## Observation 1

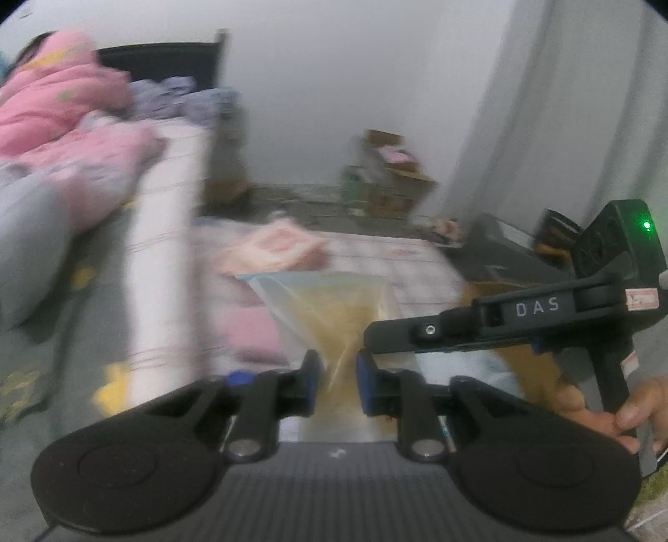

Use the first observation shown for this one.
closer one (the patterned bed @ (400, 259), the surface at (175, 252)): surface at (175, 252)
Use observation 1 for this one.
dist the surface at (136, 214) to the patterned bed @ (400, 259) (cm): 57.5
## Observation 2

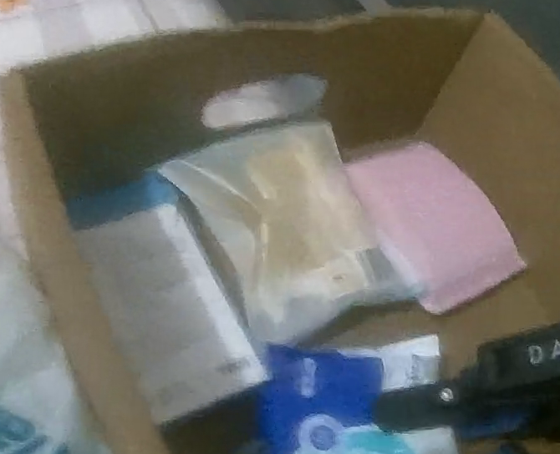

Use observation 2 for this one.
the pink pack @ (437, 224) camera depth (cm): 33.3
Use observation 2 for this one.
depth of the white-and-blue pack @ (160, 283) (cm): 28.6
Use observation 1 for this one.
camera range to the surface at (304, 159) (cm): 186.2
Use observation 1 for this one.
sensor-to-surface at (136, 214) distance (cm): 51.0
